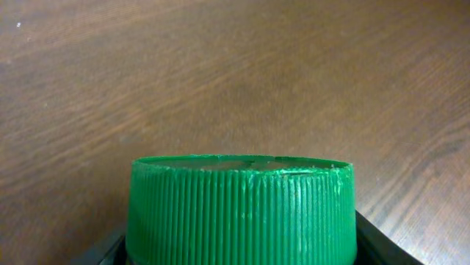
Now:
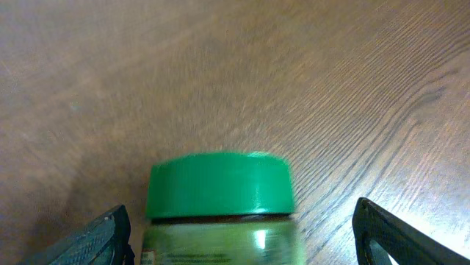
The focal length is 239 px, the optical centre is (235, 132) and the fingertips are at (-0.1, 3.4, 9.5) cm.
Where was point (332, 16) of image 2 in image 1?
[353, 67]
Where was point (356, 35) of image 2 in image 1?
[375, 86]
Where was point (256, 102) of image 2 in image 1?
[281, 145]
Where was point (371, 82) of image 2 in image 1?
[390, 130]
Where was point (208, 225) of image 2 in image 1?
out of view
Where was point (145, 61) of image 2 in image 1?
[184, 102]
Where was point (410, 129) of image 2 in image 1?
[428, 178]
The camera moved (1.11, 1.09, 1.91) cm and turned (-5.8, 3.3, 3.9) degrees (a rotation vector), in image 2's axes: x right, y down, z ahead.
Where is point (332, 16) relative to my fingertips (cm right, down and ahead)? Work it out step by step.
In image 1: (353, 67)
Lens distortion: small
Corrected for the turn = (353, 67) rotated by (5.8, -3.3, -3.9) degrees = (335, 35)
Disparity in y = 35 - 16 = 19 px
Pixels from centre = 35 - 132 = -97 px
Depth = (focal length × move down - pixels from centre × move ahead) / disparity = (239 × 1.09 - (-97) × 1.91) / 19 = (260.51 - (-185.27)) / 19 = 445.78 / 19 = 23.5 cm
Right of the camera = (x - centre x) × depth / focal length = (332 - 235) × 23.5 / 239 = 9.5 cm
Down from the camera = (y - centre y) × depth / focal length = (16 - 132) × 23.5 / 239 = -11.4 cm
From the fingertips = (right, down, depth) - fingertips = (9.5, -11.4, 23.5) - (-0.1, 3.4, 9.5) = (9.6, -14.8, 14.0) cm
Between the fingers? no
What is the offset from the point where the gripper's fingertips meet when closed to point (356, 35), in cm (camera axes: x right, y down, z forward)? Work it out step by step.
In image 1: (375, 86)
Lens distortion: small
Corrected for the turn = (375, 86) rotated by (5.8, -3.3, -3.9) degrees = (356, 53)
Disparity in y = 53 - 35 = 18 px
Pixels from centre = 53 - 132 = -79 px
Depth = (focal length × move down - pixels from centre × move ahead) / disparity = (239 × 1.09 - (-79) × 1.91) / 18 = (260.51 - (-150.89)) / 18 = 411.4 / 18 = 22.9 cm
Right of the camera ≈ 11.7 cm
Down from the camera ≈ -9.4 cm
From the fingertips = (right, down, depth) - fingertips = (11.7, -9.4, 22.9) - (-0.1, 3.4, 9.5) = (11.8, -12.8, 13.4) cm
Between the fingers? no
